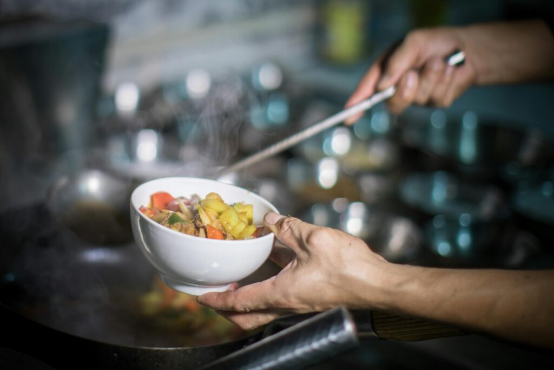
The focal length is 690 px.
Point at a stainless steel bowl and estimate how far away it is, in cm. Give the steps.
Position in the image: (93, 206)
Endpoints: (54, 185), (130, 227)
Span in the image = sqrt((130 - 54)^2 + (227 - 185)^2) = 87 px
Real span: about 10.8 cm
Depth = focal length * real span / span in the image = 690 * 10.8 / 87 = 85.7 cm
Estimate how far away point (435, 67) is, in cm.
83.6
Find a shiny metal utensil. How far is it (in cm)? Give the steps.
Position in the image: (327, 124)
Endpoints: (216, 175), (464, 55)
Span in the image = sqrt((464 - 216)^2 + (175 - 55)^2) = 276 px
Real span: about 29.8 cm
Depth = focal length * real span / span in the image = 690 * 29.8 / 276 = 74.5 cm
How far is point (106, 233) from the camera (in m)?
0.828
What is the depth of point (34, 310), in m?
0.733
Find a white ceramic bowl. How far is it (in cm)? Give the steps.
Position in the image: (195, 251)
Endpoints: (131, 215), (263, 260)
Span in the image = sqrt((263 - 131)^2 + (260 - 215)^2) = 139 px
Real span: about 12.3 cm
Depth = focal length * real span / span in the image = 690 * 12.3 / 139 = 61.1 cm
